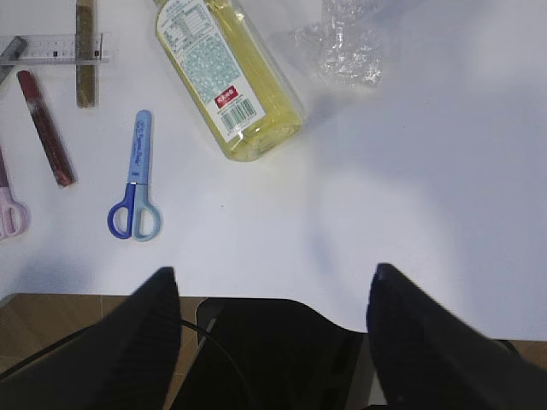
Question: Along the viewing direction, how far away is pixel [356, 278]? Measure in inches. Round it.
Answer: Approx. 13in.

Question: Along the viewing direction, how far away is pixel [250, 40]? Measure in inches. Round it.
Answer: Approx. 14in.

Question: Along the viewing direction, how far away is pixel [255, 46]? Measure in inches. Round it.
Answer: Approx. 14in.

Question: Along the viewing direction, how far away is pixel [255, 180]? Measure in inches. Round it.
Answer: Approx. 14in.

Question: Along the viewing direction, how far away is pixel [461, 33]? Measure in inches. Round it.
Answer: Approx. 12in.

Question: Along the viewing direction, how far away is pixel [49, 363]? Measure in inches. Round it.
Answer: Approx. 3in.

